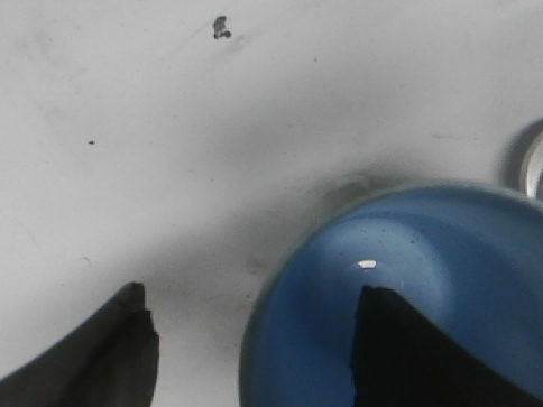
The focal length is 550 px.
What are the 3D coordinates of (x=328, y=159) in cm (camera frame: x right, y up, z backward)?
(1.9, 1.5, -18.3)

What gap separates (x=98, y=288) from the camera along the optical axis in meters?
0.184

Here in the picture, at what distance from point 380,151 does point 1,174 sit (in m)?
0.127

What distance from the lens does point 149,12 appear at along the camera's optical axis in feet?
0.599

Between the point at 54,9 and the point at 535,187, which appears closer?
the point at 535,187

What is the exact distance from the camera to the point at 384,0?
182 millimetres

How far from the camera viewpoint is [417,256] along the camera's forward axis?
17.8cm

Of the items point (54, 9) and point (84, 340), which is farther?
point (54, 9)

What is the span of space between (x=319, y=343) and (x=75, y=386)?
0.363ft

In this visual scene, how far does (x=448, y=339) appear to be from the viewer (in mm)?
94

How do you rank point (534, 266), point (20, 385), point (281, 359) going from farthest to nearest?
point (281, 359)
point (534, 266)
point (20, 385)

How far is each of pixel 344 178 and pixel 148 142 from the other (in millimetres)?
67

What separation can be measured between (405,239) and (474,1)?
0.081 meters

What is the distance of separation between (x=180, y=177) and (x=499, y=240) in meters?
0.101

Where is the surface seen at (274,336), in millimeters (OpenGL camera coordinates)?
(1, -43, -179)

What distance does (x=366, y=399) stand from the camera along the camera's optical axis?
120mm

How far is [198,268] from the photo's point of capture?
0.184m

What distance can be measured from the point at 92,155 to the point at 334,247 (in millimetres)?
86

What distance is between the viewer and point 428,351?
9.1 centimetres

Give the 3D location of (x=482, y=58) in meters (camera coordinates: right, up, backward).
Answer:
(0.069, 0.047, -0.181)

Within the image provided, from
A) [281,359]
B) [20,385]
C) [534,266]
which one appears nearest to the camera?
[20,385]

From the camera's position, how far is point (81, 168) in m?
0.183

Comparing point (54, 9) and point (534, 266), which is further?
point (54, 9)
